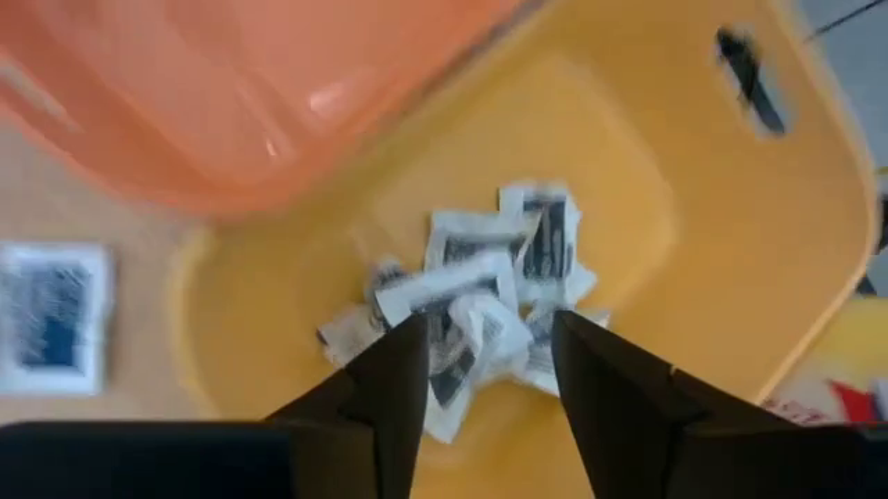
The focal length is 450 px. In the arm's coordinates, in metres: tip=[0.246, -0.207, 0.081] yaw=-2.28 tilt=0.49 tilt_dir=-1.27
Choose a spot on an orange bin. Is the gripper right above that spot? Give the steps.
Orange bin: pixel (251, 83)
Going straight down, the gripper lands at: (419, 307)
Error right in the image ≈ -0.065 m
Error up in the image ≈ 0.084 m
Image right, in the arm's axes = (cos(yaw), sin(yaw)) = (cos(-2.28), sin(-2.28)) = (-0.651, -0.759)
Image up, in the arm's axes = (-sin(yaw), cos(yaw)) = (0.759, -0.651)
Move = error right · image right + error up · image up = -0.065 · (-0.651, -0.759) + 0.084 · (0.759, -0.651) = (0.106, -0.005) m
Target = tip + move = (0.246, -0.207) + (0.106, -0.005) = (0.352, -0.212) m
Length of the move = √(0.106² + (-0.005)²) = 0.106 m
Lined up (within 0.02 m)? 0.106 ≥ 0.02, so no
